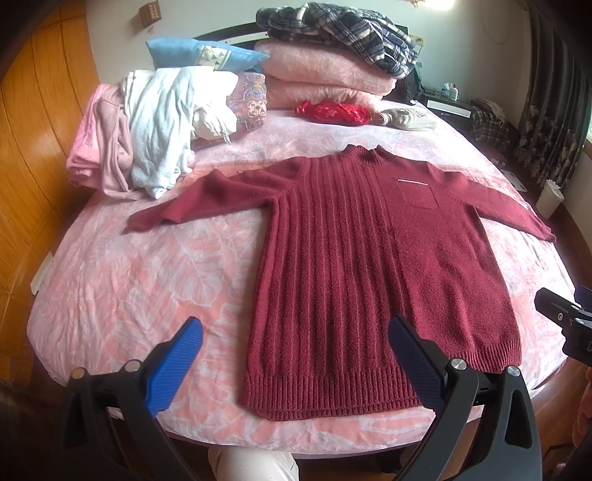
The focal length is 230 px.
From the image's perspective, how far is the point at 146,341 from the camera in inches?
11.76

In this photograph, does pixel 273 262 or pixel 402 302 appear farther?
pixel 273 262

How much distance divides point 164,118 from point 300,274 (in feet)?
1.865

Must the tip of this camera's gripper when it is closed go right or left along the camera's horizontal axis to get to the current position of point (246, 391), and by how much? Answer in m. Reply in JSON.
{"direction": "left", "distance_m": 0.063}

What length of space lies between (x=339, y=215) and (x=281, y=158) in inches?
11.02

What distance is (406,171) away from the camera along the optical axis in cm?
51.0

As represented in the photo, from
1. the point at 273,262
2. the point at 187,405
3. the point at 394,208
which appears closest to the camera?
the point at 187,405

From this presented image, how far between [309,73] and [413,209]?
28.22 inches

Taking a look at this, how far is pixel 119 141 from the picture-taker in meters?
0.474

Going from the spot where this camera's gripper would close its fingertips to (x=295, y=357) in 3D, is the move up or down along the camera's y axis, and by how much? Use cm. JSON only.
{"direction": "down", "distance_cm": 10.6}

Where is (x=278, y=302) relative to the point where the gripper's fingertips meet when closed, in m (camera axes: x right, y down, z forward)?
(-0.026, 0.040, 0.195)

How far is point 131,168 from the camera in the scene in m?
0.540

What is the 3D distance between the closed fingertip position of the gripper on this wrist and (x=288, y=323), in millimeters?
187

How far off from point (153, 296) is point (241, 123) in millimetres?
556

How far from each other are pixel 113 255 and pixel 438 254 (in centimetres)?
71.2

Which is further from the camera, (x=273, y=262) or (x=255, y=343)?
(x=273, y=262)

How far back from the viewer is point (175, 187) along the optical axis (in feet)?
1.874

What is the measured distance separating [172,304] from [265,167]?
0.410 meters

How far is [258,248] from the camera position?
39.8 centimetres

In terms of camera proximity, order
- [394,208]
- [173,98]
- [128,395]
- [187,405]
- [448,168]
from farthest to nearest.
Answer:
[448,168]
[173,98]
[394,208]
[187,405]
[128,395]

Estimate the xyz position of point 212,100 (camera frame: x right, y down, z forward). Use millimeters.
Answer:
(-241, -436, 521)

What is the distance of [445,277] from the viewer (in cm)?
32.2

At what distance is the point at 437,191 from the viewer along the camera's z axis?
18.01 inches

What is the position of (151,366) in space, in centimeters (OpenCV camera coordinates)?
(-5.6, 4.5, 6.7)

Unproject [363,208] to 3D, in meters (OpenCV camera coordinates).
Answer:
(0.132, -0.083, 0.427)

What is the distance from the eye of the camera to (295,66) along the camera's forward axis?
68.5 cm
